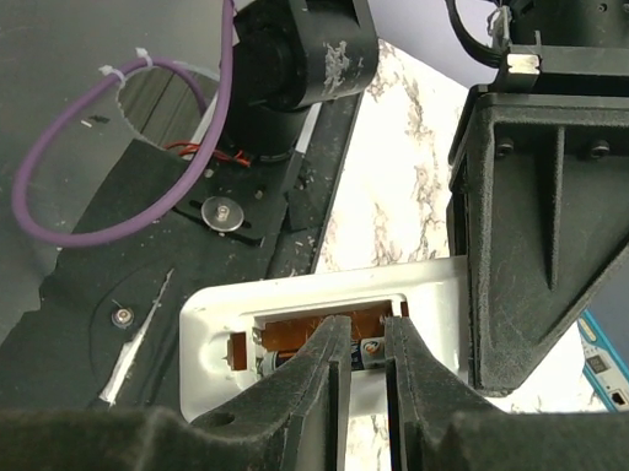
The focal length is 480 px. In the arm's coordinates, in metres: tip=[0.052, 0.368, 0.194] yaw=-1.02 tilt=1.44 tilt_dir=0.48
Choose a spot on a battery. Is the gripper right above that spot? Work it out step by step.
Battery: pixel (366, 351)
Going straight down, the gripper lands at: (361, 334)
Gap right in the picture ≈ 0.002 m
Gap up in the picture ≈ -0.006 m
Picture right, in the arm's axes = (cos(yaw), sin(yaw)) = (cos(-1.02), sin(-1.02)) = (0.523, -0.852)
Picture up, in the arm's axes = (-sin(yaw), cos(yaw)) = (0.852, 0.523)
Move = gap right · picture right + gap up · picture up = 0.002 · (0.523, -0.852) + (-0.006) · (0.852, 0.523) = (-0.004, -0.005) m
Target = tip + move = (0.052, 0.368) + (-0.004, -0.005) = (0.048, 0.363) m
Distance to move = √((-0.004)² + (-0.005)²) = 0.006 m
Lined up (within 0.02 m)? 0.006 < 0.02, so yes
